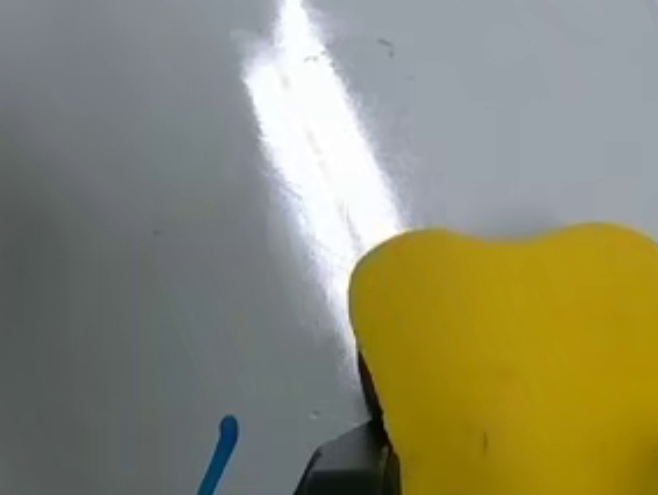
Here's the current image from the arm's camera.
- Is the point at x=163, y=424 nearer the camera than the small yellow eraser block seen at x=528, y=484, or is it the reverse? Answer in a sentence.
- It looks like the small yellow eraser block seen at x=528, y=484 is nearer.
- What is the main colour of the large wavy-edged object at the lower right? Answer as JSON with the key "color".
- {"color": "yellow"}
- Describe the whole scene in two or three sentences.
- A smooth grey surface fills most of the view, with a bright streak of reflected light running across it. A large object with a wavy top edge covers the lower right, with a dark part partly hidden behind it. A short blue stroke is visible near the bottom edge.
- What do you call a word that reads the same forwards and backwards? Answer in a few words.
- A palindrome
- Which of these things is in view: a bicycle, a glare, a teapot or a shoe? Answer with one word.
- Glare
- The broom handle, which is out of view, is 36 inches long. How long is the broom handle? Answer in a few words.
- 36 inches
